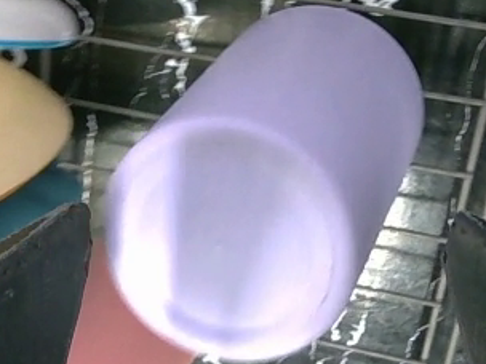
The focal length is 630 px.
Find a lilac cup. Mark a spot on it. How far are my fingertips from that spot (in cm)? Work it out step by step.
Where the fingertips would meet: at (261, 224), depth ≈ 14.9 cm
Lilac cup: at (250, 203), depth ≈ 13.2 cm
Ahead = object depth − fingertip depth = 13.2 − 14.9 = -1.7 cm
Right of the fingertips ≈ -0.2 cm
Down from the fingertips ≈ -0.7 cm
Straight-line distance = √(ahead² + right² + down²) = √((-1.7)² + (-0.2)² + (-0.7)²) = 1.8 cm
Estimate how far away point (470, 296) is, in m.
0.13
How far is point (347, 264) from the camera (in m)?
0.13
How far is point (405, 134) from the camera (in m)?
0.20
